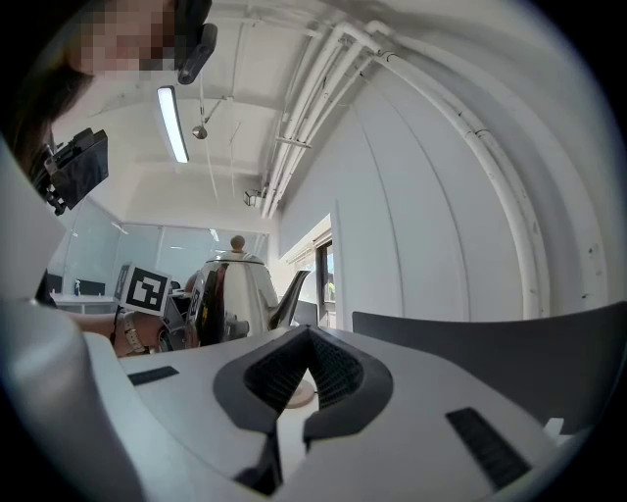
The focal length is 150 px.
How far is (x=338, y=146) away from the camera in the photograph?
1.26 meters

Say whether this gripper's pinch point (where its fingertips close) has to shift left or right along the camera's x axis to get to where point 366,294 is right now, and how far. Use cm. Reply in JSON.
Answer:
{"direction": "right", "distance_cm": 35.0}

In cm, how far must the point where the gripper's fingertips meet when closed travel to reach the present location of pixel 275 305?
10.5

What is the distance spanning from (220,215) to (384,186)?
3.23 meters

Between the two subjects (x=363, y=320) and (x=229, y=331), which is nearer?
(x=229, y=331)

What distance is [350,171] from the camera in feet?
3.58

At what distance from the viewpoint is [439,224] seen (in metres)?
0.50

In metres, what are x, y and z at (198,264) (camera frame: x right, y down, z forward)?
(-2.298, 0.237, 2.589)

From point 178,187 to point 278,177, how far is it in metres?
2.54

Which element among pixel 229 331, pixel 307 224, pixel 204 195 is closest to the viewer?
pixel 229 331

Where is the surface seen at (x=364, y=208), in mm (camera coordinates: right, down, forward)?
(358, -295, 931)

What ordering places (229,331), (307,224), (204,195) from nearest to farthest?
(229,331)
(307,224)
(204,195)

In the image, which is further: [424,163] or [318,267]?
[318,267]

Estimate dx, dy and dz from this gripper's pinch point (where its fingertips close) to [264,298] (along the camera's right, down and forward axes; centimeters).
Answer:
(-5.7, 0.9, 8.4)

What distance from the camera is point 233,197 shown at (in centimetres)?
309.4

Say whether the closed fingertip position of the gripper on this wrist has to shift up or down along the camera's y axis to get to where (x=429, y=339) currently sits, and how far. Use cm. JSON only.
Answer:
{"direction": "down", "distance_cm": 17.5}

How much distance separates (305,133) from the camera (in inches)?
56.41

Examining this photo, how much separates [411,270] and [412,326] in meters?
0.34

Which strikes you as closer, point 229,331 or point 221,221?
point 229,331

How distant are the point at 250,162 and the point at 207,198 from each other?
49.75 inches

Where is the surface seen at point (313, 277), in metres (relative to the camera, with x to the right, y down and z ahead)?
(0.042, 0.374, 2.152)

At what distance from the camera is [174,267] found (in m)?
2.37

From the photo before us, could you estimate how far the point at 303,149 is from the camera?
1.64 m

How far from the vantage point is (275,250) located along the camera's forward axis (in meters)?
3.27

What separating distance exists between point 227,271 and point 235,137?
3198 mm

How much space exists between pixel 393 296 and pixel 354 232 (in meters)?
0.51

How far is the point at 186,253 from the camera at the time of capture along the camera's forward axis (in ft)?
8.27
